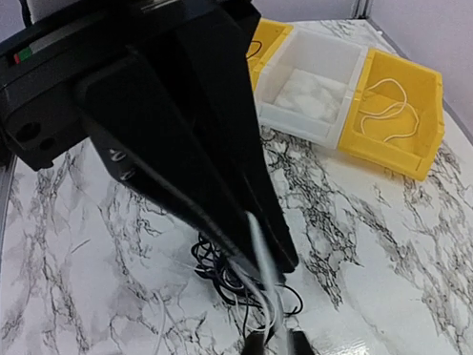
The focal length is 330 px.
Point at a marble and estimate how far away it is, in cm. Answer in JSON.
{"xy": [436, 311], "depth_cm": 31.6}
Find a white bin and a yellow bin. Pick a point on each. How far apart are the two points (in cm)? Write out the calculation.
White bin: pixel (304, 93), depth ≈ 49.6 cm
Yellow bin: pixel (408, 156), depth ≈ 38.5 cm
Offset across the image ≈ 15.8 cm
Depth offset = 49.6 − 38.5 = 11.1 cm
Straight-line distance = √(offset across the image² + depth offset²) = √(15.8² + 11.1²) = 19.3 cm
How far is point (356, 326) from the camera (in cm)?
30.5
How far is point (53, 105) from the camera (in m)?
0.071
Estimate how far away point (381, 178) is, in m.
0.415
